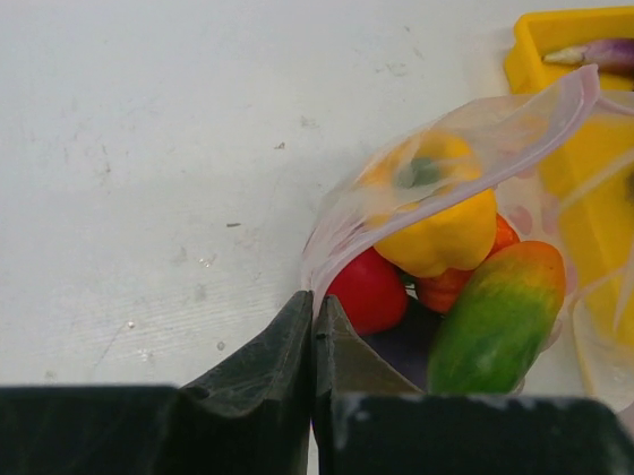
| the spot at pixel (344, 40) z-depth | 52.8 cm |
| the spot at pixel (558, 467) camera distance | 2.9 cm |
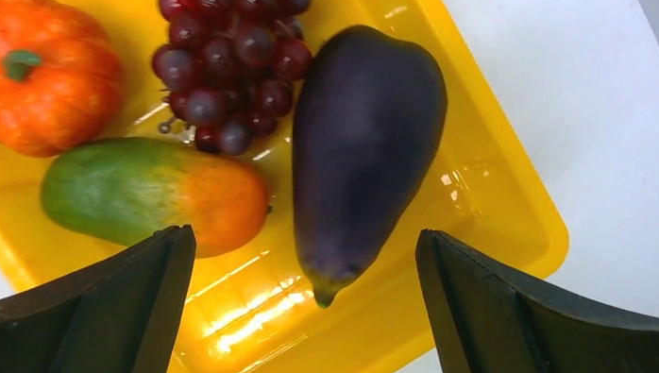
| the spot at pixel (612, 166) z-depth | 28.3 cm |
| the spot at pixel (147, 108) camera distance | 24.4 cm |
